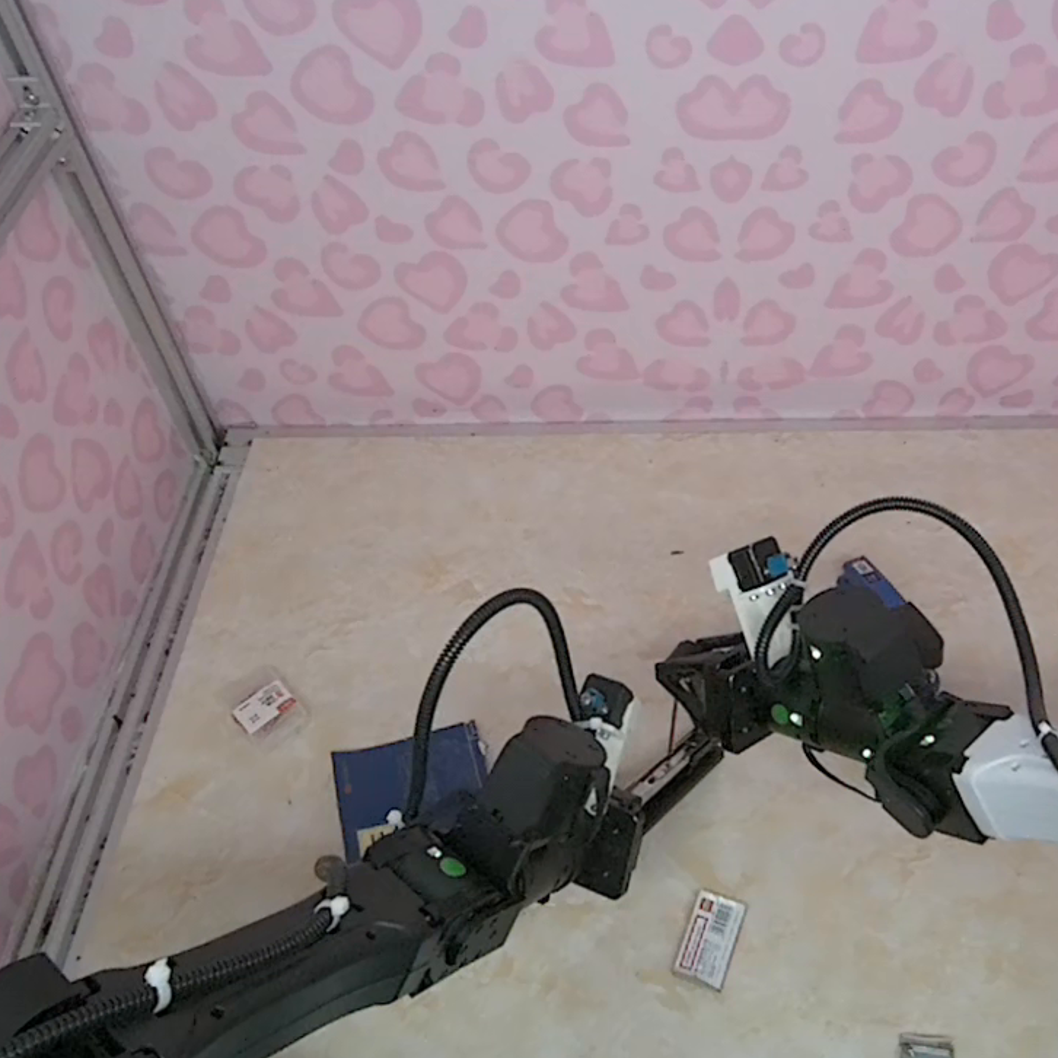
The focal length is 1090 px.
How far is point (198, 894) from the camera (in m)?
0.894
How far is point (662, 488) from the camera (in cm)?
117.7
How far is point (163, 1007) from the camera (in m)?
0.466
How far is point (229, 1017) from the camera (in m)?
0.478
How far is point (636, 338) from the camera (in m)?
1.169
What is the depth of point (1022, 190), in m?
1.046
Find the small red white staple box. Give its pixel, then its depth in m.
(268, 704), 0.972 m
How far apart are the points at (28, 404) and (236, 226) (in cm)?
25.4
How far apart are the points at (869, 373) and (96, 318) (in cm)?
79.2
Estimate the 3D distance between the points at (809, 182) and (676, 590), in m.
0.415
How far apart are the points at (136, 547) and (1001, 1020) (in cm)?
93.0
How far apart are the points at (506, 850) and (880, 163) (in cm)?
71.3
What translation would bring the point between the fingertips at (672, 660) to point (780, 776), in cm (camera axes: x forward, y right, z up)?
9.7, 9.6, -11.4
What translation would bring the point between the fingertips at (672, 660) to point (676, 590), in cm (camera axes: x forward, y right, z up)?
21.8, 0.5, 4.2
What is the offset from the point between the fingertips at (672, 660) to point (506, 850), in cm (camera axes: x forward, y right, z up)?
-21.7, -10.0, -8.6
